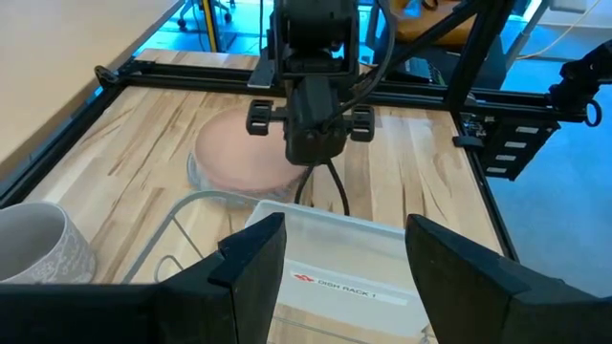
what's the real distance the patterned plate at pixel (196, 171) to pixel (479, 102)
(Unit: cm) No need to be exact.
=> 59 cm.
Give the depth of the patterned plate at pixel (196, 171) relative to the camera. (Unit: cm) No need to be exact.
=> 53 cm.
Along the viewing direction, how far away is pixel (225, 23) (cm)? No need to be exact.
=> 260 cm.
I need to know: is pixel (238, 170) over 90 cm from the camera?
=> No.
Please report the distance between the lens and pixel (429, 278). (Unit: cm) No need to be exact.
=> 9 cm.
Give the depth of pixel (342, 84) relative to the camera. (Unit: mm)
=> 317 mm.
